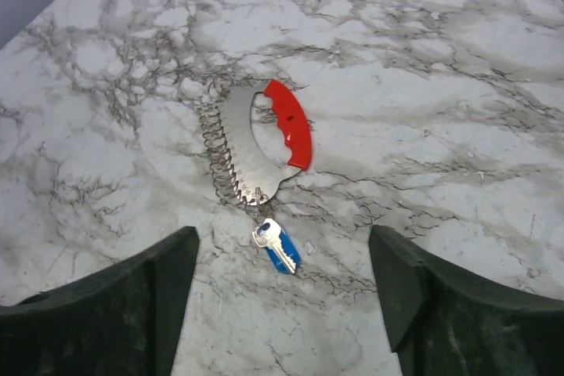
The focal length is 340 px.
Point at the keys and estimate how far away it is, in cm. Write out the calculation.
Position in the image: (276, 246)
Edge pixels: (260, 226), (296, 268)
Apparent span = √((296 - 260)² + (268 - 226)²) = 55 px
True span ≈ 4.8 cm
Depth = focal length · true span / apparent span = 340 · 4.8 / 55 = 29.7 cm
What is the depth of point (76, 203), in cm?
35.9
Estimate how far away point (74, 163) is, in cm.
38.6
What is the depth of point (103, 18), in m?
0.503
